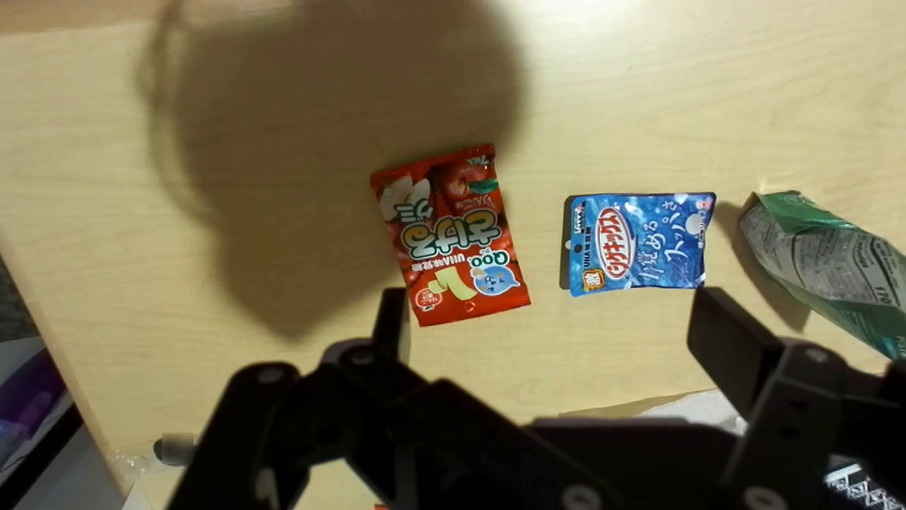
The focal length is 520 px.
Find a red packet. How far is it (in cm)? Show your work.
Location: (450, 236)
Edge pixels: (397, 251), (508, 224)
Size in pixels = √((508 - 397)² + (251 - 224)²) = 114 px
Real size ≈ 9.3 cm
Distance from the camera = focal length · real size / size in pixels = 520 · 9.3 / 114 = 42.4 cm
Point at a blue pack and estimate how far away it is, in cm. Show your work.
Location: (641, 242)
Edge pixels: (563, 245), (705, 243)
Size in pixels = √((705 - 563)² + (245 - 243)²) = 142 px
Real size ≈ 11.8 cm
Distance from the camera = focal length · real size / size in pixels = 520 · 11.8 / 142 = 43.2 cm
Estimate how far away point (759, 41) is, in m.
0.37
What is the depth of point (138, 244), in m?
0.44
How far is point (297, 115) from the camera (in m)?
0.40
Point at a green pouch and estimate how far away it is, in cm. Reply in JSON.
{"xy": [836, 265], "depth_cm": 33.4}
